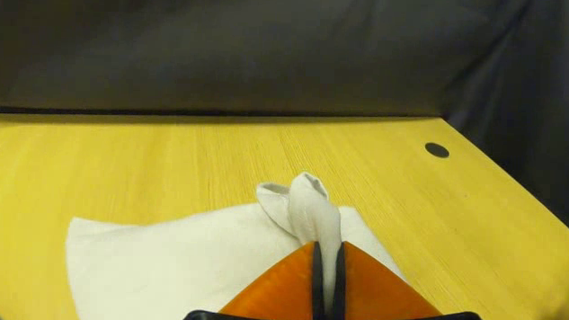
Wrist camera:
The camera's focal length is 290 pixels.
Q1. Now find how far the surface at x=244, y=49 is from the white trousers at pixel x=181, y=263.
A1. 0.324 m.

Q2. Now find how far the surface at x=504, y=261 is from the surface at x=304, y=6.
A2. 0.496 m.

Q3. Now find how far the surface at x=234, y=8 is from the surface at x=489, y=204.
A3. 0.520 m.

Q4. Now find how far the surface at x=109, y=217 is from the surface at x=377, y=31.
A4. 0.508 m.

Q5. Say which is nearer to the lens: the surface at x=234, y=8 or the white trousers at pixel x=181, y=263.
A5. The white trousers at pixel x=181, y=263.

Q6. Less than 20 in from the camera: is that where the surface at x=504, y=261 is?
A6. Yes.

